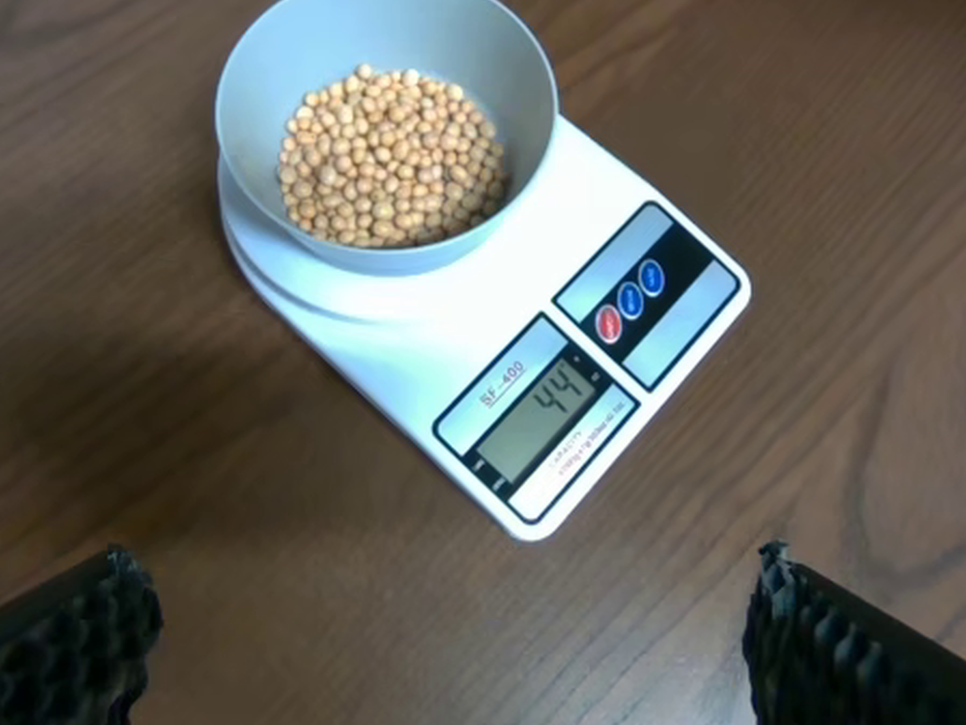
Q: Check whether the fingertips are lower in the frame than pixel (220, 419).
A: yes
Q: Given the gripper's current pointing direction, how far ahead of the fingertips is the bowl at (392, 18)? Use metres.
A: 0.238
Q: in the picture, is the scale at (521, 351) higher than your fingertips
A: yes
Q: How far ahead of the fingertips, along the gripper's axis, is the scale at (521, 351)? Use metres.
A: 0.184
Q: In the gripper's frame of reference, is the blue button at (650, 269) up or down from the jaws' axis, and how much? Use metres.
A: down: 0.027
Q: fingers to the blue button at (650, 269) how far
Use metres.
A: 0.231
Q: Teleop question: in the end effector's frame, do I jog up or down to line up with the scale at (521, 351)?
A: down
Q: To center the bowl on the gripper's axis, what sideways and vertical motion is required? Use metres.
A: left: 0.026, up: 0.070
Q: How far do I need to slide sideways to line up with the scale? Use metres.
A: right: 0.026
